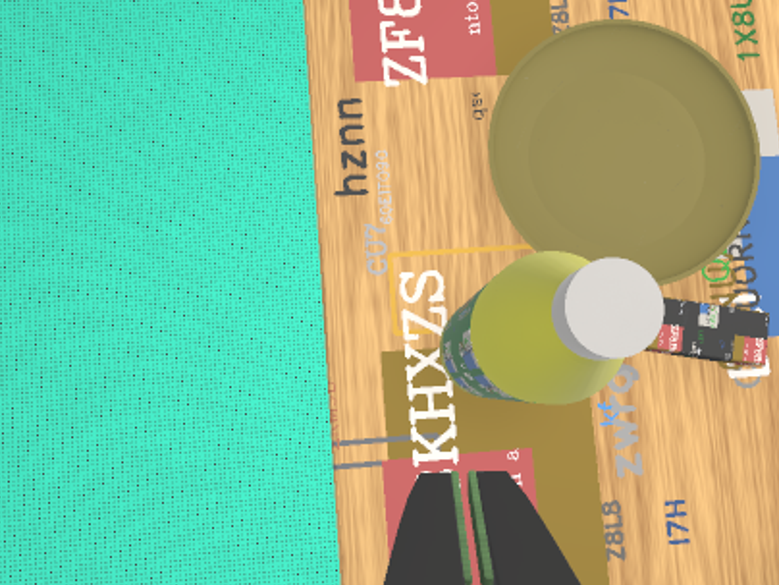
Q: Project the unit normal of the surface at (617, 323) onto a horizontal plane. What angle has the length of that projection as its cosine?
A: 90°
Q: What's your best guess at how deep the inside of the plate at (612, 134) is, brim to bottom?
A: 13 millimeters
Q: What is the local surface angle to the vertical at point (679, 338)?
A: 90°
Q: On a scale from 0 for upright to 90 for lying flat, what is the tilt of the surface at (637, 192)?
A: 90°
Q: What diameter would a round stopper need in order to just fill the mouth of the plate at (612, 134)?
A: 165 millimeters
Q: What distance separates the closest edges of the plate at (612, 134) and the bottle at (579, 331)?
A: 31 millimeters
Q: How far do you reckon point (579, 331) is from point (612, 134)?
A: 254 millimeters
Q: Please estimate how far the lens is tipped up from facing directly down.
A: 9°
